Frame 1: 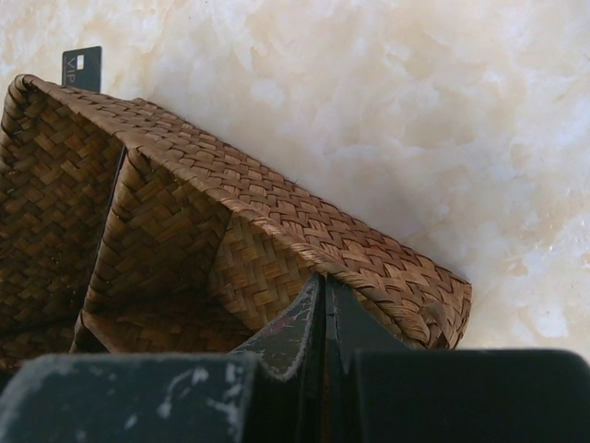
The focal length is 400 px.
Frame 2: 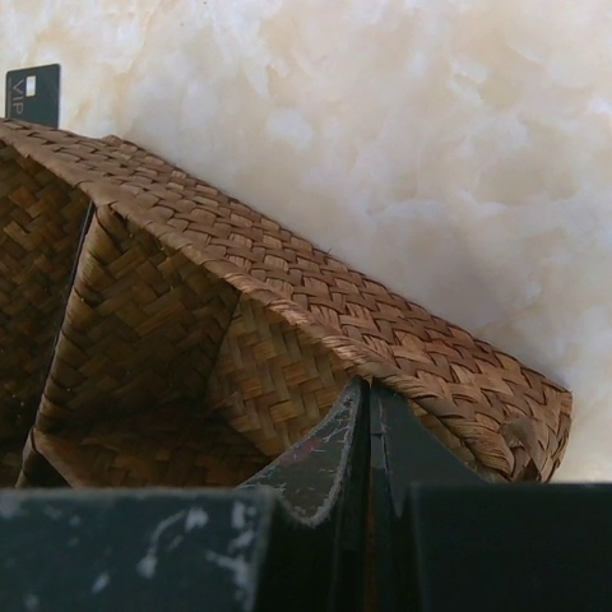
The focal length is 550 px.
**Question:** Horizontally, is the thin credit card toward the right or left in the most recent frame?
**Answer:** left

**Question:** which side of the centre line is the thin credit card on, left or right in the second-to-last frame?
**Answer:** left

